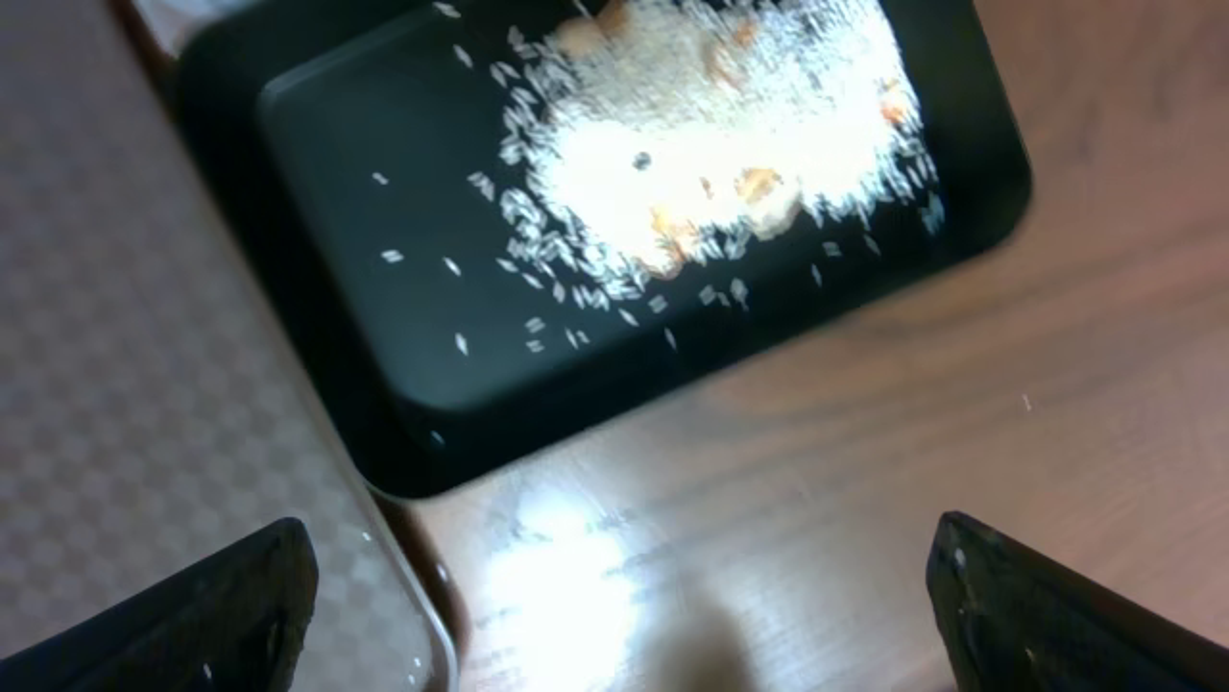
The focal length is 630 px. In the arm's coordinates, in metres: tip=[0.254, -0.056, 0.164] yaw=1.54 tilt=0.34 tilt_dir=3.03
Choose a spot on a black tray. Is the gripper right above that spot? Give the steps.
Black tray: pixel (338, 122)
Going straight down, the gripper lands at: (600, 387)
Error right in the image: about -0.107 m
Error up in the image: about 0.110 m
Image right, in the arm's axes = (cos(yaw), sin(yaw)) = (cos(1.54), sin(1.54)) = (0.031, 1.000)
Image up, in the arm's axes = (-sin(yaw), cos(yaw)) = (-1.000, 0.031)
Move = error right * image right + error up * image up = -0.107 * (0.031, 1.000) + 0.110 * (-1.000, 0.031) = (-0.113, -0.104) m
Target = tip + move = (0.254, -0.056) + (-0.113, -0.104) = (0.141, -0.160) m
Length of the move = sqrt((-0.113)^2 + (-0.104)^2) = 0.154 m
Lined up (within 0.02 m)? 0.154 >= 0.02, so no
